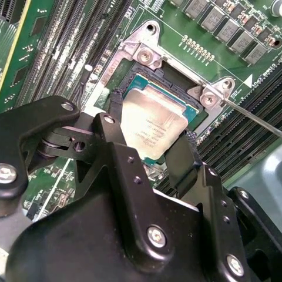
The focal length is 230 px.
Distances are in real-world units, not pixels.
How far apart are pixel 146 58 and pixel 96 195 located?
0.087 meters

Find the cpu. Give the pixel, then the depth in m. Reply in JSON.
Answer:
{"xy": [154, 120], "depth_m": 0.145}

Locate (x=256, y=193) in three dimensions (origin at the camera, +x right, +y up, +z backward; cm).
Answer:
(8.1, -3.7, -16.6)

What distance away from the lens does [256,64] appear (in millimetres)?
136

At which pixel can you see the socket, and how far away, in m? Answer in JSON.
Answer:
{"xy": [143, 55], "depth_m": 0.128}

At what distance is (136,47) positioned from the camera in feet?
0.425

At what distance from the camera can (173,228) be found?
0.078m

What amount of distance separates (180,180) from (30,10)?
110 millimetres

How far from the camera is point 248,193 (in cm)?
12.0

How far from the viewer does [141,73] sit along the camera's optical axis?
13.6 centimetres

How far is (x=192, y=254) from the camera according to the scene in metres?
0.072

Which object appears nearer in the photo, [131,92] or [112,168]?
[112,168]

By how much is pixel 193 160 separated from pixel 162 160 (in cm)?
4.6

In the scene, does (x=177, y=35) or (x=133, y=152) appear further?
(x=177, y=35)

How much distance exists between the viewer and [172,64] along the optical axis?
0.129 m

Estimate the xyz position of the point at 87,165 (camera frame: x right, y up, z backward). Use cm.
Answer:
(-2.6, -1.2, -11.0)

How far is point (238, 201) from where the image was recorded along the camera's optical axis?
11.2 centimetres

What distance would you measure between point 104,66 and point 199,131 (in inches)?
2.98

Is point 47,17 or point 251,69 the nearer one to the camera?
point 47,17
